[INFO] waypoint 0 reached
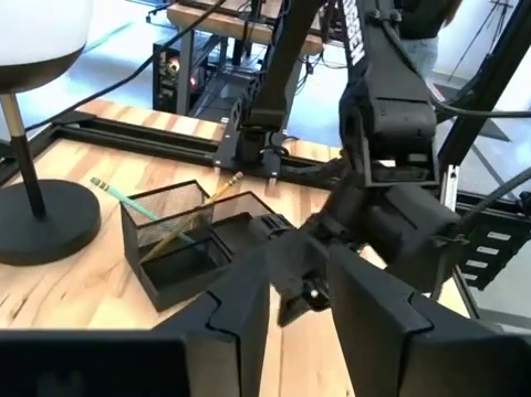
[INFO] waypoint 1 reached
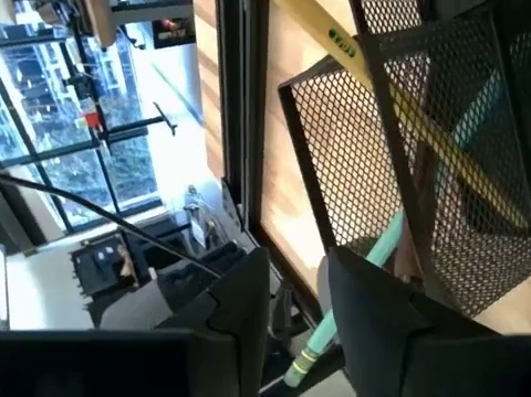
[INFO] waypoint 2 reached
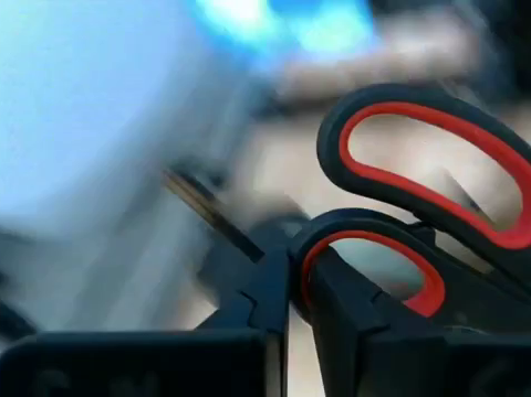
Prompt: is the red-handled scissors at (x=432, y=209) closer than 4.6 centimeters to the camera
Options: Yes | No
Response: No

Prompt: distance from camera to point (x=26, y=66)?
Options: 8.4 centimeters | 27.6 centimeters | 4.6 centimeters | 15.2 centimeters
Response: 15.2 centimeters

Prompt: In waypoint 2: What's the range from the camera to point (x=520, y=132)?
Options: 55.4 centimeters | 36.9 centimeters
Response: 36.9 centimeters

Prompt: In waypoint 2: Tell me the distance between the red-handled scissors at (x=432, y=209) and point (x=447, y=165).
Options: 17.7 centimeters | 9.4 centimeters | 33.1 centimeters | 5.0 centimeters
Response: 33.1 centimeters

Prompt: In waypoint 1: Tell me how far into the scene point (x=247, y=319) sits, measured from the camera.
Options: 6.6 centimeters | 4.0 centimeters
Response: 6.6 centimeters

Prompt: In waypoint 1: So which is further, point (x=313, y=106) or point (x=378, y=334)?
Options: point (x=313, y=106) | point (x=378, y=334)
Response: point (x=313, y=106)

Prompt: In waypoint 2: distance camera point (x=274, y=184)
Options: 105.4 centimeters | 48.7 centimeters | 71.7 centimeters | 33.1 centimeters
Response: 48.7 centimeters

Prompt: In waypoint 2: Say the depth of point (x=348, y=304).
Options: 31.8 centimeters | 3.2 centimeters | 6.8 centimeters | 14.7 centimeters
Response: 6.8 centimeters

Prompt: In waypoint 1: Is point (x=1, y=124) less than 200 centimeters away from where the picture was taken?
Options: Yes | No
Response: No

